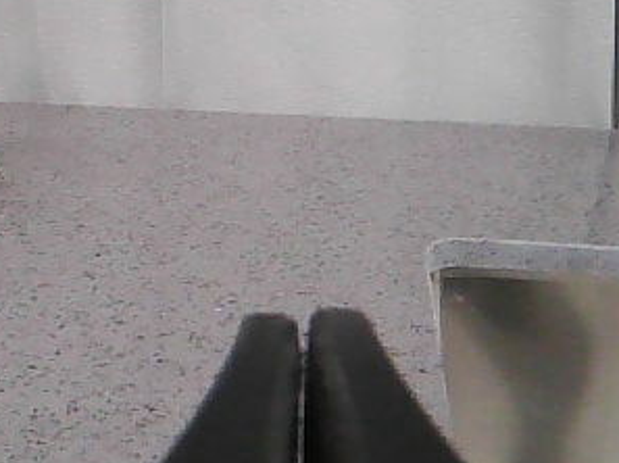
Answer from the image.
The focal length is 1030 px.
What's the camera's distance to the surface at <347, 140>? 0.61 metres
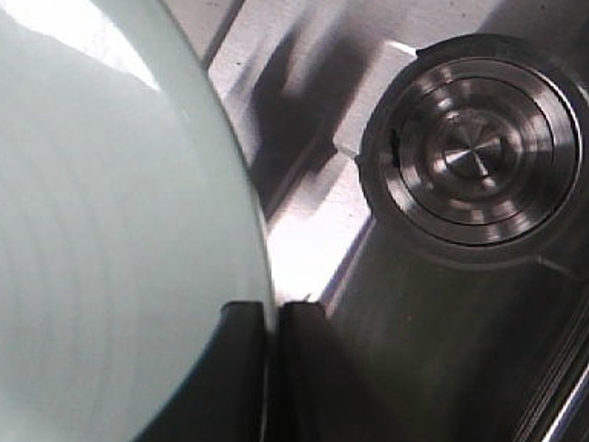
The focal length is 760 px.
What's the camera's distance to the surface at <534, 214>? 0.40 metres
